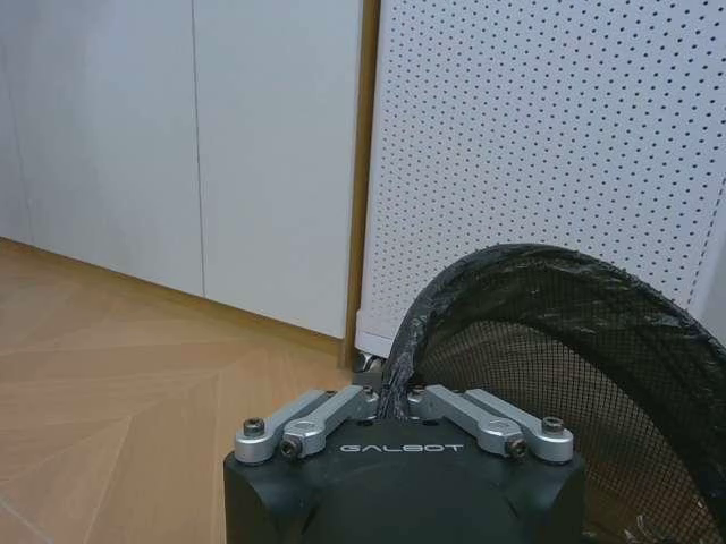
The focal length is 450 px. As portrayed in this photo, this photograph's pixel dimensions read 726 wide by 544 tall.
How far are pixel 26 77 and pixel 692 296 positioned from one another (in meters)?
1.646

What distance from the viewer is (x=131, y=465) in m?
0.641

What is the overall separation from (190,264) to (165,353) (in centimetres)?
23.3

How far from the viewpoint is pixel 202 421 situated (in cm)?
75.1

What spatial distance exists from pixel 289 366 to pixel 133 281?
0.661 meters

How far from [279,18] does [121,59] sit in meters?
0.469

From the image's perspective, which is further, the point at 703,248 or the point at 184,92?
the point at 184,92

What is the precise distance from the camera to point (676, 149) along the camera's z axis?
0.591 metres

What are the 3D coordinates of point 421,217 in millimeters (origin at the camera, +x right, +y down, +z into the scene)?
(101, -109, 793)

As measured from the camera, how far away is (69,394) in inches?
31.28

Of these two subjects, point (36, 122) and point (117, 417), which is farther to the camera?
point (36, 122)

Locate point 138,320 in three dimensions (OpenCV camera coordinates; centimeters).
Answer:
(-57.0, 10.5, 112.2)

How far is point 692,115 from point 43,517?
0.966 m

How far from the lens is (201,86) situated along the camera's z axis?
946 millimetres

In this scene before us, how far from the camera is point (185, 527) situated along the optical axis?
0.547 meters

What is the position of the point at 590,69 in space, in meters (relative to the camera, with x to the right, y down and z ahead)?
(0.316, -0.293, 0.619)

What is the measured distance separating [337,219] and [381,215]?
0.089m

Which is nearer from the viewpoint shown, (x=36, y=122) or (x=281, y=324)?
(x=281, y=324)

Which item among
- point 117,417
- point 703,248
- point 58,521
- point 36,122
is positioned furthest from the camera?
point 36,122

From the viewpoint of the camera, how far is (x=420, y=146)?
2.511ft

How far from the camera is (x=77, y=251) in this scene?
1322 millimetres

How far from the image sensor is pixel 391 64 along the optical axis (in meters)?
0.757

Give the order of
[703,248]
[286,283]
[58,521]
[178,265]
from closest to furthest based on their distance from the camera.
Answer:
[58,521]
[703,248]
[286,283]
[178,265]
